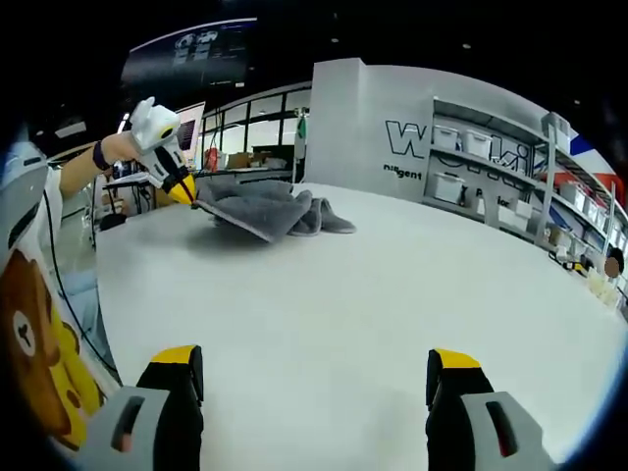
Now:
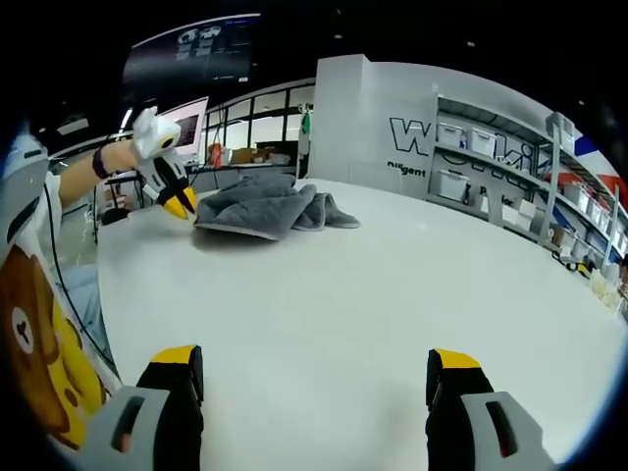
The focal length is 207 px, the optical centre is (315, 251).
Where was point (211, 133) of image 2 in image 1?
[208, 138]
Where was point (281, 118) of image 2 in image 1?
[277, 122]
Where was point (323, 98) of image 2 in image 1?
[319, 102]
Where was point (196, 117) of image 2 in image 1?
[193, 122]
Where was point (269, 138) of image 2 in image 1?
[265, 143]
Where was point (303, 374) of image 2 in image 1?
[301, 375]
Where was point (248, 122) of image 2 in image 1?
[245, 126]
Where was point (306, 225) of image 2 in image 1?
[303, 230]
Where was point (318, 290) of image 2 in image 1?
[315, 294]
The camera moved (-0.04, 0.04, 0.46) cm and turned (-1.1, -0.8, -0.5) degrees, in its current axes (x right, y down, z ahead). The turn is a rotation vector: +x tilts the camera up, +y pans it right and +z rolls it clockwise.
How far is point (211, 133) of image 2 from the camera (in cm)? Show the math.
Match in image 1: (208, 138)
Lens distortion: too large to triangulate
Depth by eye ≈ 446.9 cm
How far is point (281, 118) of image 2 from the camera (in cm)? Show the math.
Match in image 1: (277, 122)
Lens distortion: too large to triangulate
Depth by eye ≈ 347.8 cm
